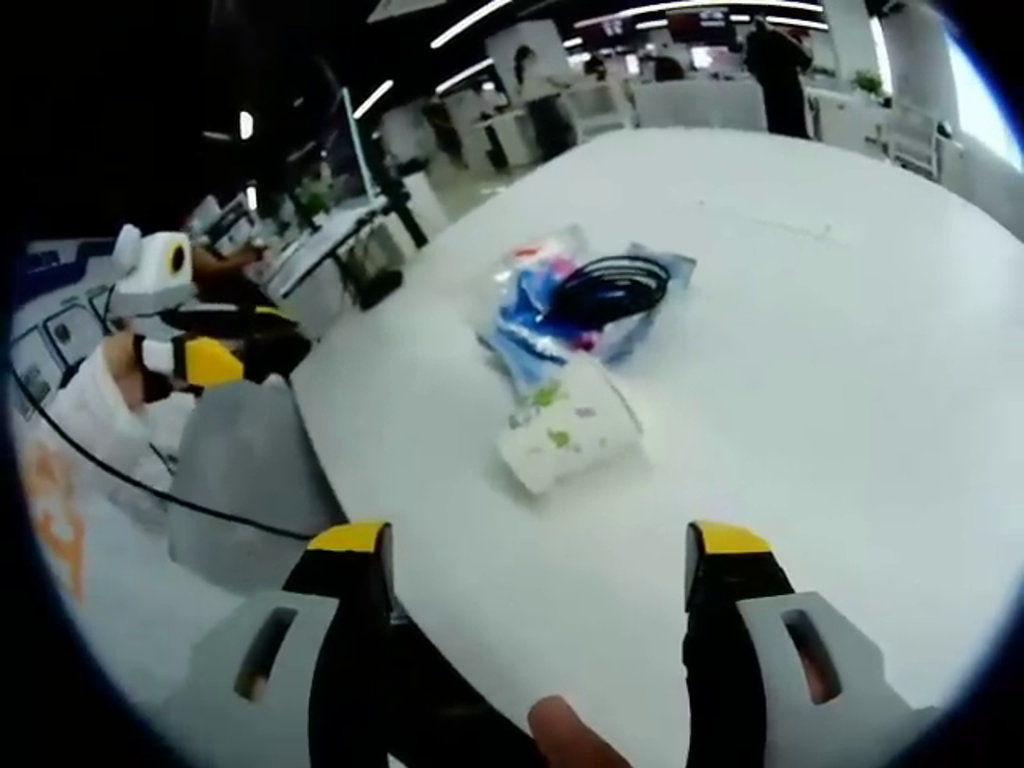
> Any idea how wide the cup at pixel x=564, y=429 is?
8.1 cm
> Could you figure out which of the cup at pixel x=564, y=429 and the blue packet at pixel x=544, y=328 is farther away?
The blue packet
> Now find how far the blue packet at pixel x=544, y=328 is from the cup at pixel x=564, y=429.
13.9 cm
